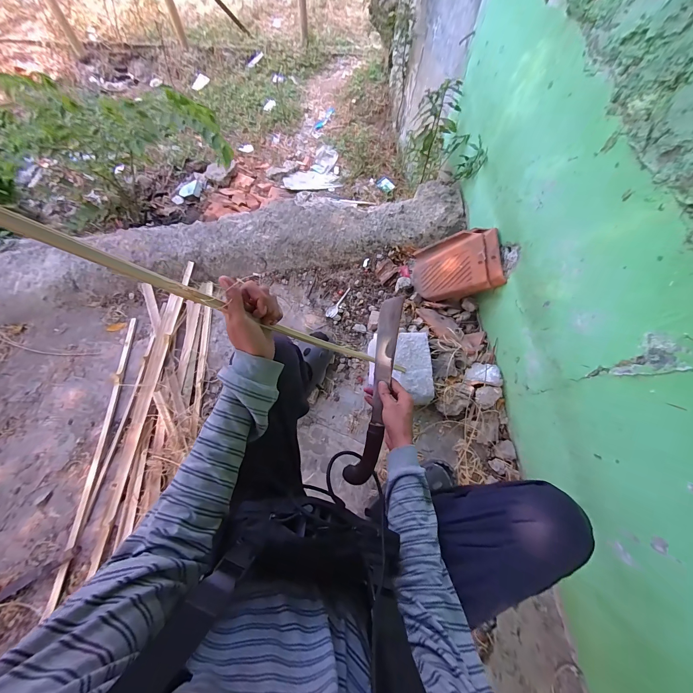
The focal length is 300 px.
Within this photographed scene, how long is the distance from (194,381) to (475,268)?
1006mm

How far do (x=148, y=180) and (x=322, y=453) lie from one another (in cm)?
207.9

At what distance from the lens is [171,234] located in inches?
45.94

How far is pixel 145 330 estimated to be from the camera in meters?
1.115

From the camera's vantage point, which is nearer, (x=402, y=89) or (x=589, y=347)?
(x=589, y=347)

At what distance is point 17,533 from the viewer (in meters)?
0.869

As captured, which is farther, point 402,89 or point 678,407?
point 402,89

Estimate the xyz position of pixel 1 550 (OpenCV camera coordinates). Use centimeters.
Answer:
(-97.9, 57.9, 85.9)

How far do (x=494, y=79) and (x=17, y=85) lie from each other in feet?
6.983

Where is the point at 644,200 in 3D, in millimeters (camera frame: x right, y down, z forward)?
(518, -254, 526)

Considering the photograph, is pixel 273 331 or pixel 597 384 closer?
pixel 273 331

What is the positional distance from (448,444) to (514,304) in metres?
0.477

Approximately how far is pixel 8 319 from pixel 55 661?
1368mm

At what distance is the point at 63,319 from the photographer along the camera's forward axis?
1.130 metres

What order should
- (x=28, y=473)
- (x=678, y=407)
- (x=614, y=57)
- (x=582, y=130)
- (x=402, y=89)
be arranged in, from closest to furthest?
(x=678, y=407)
(x=614, y=57)
(x=582, y=130)
(x=28, y=473)
(x=402, y=89)

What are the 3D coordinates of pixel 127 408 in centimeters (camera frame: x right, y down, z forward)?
(-72.1, 20.4, 99.5)

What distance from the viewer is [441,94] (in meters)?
1.112

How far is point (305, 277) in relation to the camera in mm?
1200

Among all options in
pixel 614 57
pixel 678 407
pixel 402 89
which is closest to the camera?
pixel 678 407

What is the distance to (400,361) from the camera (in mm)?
978

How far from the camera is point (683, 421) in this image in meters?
0.488

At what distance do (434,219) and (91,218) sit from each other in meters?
1.801

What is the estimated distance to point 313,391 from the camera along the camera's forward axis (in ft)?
3.351
